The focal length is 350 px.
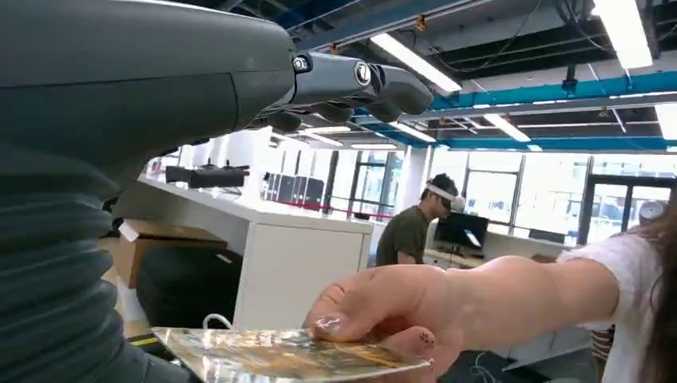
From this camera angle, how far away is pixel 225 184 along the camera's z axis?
862 mm
